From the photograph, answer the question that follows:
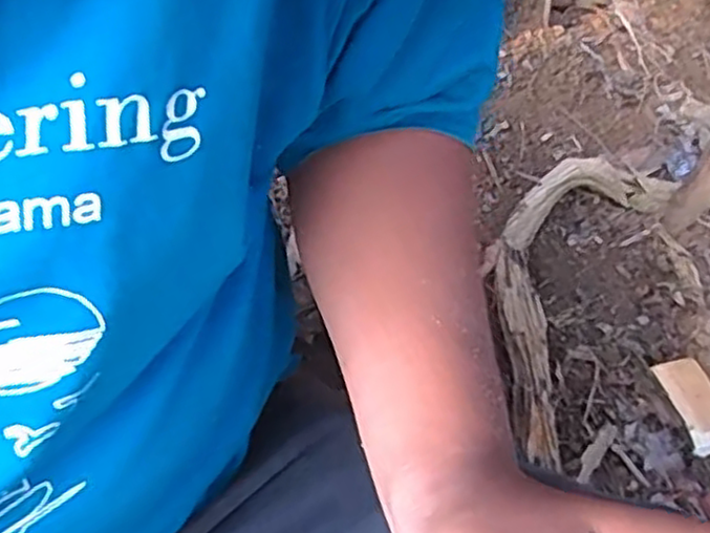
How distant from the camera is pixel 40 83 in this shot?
6.84 inches

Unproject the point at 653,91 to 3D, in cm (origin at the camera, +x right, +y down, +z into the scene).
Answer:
(39.2, -22.9, 94.0)

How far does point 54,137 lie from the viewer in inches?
6.89

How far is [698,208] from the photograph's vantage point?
2.680 ft

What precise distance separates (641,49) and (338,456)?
874 millimetres

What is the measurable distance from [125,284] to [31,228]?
0.102 feet

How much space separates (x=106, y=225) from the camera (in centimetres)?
18.6

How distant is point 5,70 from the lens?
0.171 m

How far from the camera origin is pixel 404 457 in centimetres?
23.9

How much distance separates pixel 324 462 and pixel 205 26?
0.219 meters

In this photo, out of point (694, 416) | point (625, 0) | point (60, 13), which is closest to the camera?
point (60, 13)

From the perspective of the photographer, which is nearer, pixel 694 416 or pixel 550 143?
pixel 694 416

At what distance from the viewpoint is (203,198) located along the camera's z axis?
0.681 ft

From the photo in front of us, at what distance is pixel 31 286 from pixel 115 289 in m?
0.022

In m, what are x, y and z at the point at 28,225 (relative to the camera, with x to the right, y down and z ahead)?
(-0.079, -0.010, 0.175)

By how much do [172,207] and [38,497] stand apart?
10.1cm

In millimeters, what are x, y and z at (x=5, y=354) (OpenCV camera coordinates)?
(-90, 23, 189)

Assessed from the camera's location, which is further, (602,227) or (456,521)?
(602,227)

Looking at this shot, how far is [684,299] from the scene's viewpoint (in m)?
0.765

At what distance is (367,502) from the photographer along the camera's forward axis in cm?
31.6

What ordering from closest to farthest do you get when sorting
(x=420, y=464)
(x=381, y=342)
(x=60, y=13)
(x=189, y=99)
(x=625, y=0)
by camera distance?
(x=60, y=13), (x=189, y=99), (x=420, y=464), (x=381, y=342), (x=625, y=0)

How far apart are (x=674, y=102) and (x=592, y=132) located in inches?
5.79

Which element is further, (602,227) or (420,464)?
(602,227)
